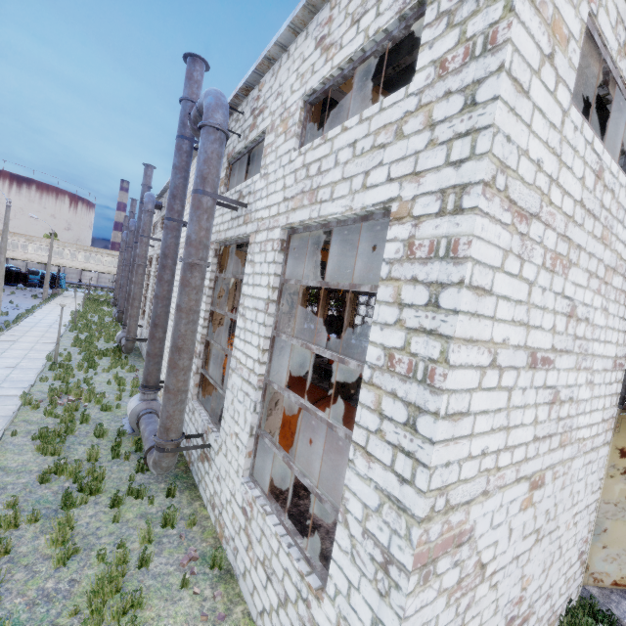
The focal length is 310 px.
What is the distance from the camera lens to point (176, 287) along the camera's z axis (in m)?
14.2

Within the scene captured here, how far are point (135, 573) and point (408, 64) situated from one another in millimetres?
11394

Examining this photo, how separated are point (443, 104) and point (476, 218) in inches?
56.5

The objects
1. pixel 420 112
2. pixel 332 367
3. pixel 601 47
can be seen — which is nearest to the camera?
pixel 420 112

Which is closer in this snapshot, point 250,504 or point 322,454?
point 250,504

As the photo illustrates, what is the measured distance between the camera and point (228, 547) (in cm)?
659

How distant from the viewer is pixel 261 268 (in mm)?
6766

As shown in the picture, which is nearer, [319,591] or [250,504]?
[319,591]

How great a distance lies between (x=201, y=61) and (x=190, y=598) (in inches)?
573

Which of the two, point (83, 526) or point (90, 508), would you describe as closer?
point (83, 526)

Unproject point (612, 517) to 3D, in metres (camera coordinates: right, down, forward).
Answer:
(6.55, 4.48, 6.84)

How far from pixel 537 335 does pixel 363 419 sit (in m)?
2.46

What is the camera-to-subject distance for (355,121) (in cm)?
460

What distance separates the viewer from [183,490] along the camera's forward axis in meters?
8.42

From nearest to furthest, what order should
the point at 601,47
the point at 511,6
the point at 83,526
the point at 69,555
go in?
the point at 511,6 → the point at 601,47 → the point at 69,555 → the point at 83,526

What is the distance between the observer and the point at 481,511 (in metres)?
3.74

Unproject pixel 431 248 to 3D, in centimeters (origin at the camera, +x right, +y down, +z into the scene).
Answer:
(125, -67, 328)

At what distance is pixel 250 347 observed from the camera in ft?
22.2

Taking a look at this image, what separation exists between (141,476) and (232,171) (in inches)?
368

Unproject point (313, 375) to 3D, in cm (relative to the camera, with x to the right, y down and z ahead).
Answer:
(3, 435, 2194)

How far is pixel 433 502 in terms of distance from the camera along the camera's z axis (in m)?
3.13

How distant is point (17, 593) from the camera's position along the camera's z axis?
5.22m

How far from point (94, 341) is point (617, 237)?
27.4 meters
